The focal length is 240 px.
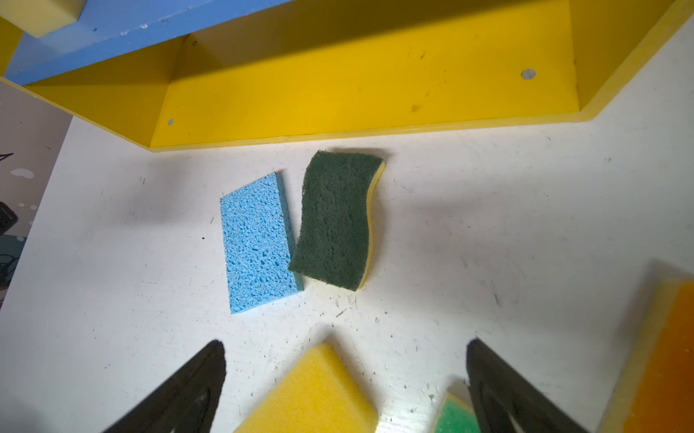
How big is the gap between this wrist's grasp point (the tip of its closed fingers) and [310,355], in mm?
110

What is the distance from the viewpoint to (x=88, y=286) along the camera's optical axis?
0.34 meters

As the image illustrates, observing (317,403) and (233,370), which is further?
(233,370)

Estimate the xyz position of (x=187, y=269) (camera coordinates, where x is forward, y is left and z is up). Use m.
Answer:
(0.286, 0.185, -0.061)

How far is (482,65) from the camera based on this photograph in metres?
0.21

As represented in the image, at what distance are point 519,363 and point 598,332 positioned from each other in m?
0.05

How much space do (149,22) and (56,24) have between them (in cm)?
13.4

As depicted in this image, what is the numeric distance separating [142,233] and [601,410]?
18.66 inches

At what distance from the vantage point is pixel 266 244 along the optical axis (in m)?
0.24

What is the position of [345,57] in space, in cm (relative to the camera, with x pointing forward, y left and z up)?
(26.6, 0.0, 16.0)

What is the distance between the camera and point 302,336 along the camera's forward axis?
0.22m

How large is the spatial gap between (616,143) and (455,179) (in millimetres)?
109

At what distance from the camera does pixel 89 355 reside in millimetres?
307

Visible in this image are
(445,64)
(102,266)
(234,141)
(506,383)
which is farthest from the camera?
(102,266)

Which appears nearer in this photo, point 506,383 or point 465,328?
point 506,383

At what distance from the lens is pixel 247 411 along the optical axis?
22.0 cm

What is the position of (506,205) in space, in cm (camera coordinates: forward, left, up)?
(19.0, -12.5, 0.6)

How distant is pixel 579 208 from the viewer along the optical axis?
0.17 meters

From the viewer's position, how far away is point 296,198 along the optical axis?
0.26 meters

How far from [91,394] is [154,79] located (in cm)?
39.0

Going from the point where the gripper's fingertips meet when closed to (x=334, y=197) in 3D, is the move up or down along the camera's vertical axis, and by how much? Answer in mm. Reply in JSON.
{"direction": "up", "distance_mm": 65}

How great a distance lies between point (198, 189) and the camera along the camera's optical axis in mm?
313

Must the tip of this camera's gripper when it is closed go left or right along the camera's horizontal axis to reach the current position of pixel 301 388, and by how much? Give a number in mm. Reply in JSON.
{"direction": "left", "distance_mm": 34}

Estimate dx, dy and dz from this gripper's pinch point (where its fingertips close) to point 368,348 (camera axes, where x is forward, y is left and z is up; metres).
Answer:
(0.104, -0.018, -0.052)

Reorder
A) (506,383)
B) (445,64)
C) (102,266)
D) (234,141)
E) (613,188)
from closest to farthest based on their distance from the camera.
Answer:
(506,383) → (613,188) → (445,64) → (234,141) → (102,266)

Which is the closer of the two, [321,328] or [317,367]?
[317,367]

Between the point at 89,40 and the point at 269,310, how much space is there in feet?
0.81
